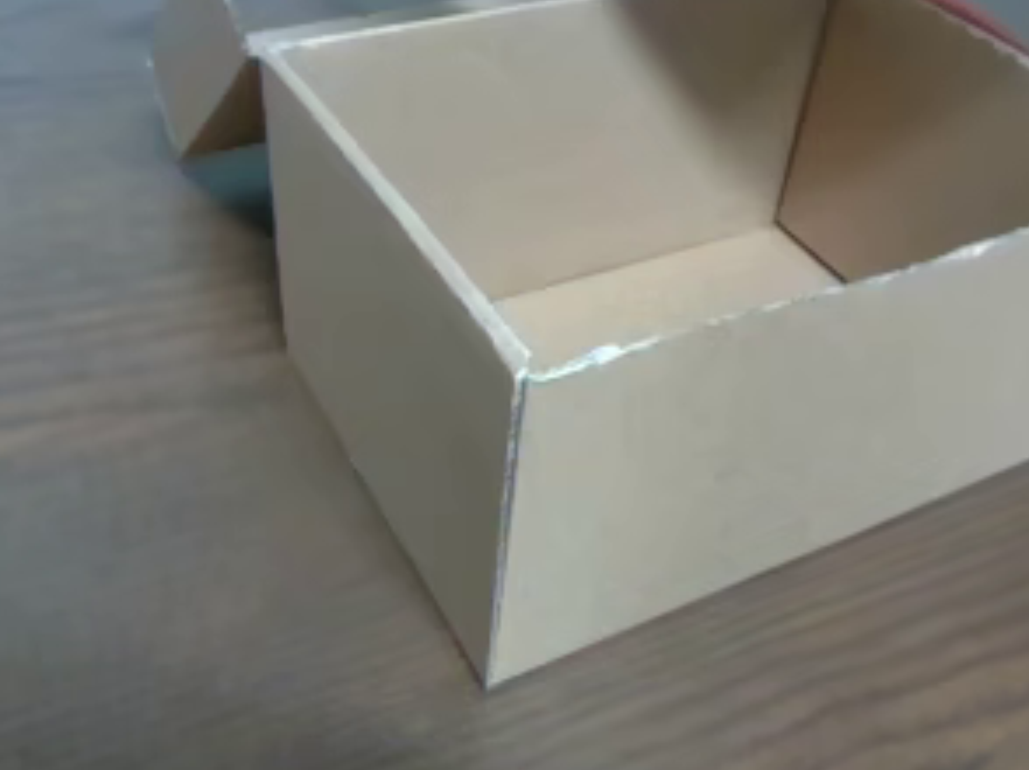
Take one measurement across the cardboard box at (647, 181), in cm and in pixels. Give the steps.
Actual span ≈ 21.1 cm
Opposite edges: (289, 332), (989, 38)
Span in pixels = √((989 - 289)² + (332 - 38)²) = 759 px
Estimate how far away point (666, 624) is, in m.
0.285
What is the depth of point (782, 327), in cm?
23.6
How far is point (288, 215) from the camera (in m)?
0.302
